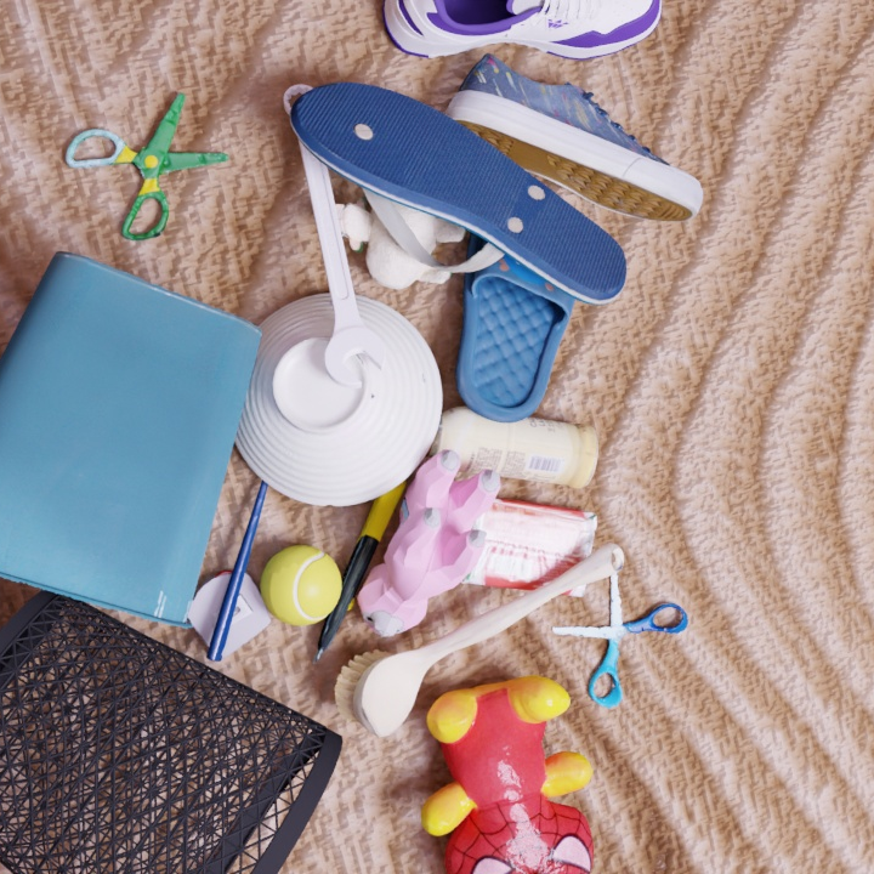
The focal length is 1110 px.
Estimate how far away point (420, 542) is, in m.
0.881
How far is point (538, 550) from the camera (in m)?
0.954
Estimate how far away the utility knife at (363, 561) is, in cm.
93.9
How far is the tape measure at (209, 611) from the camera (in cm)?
91.6
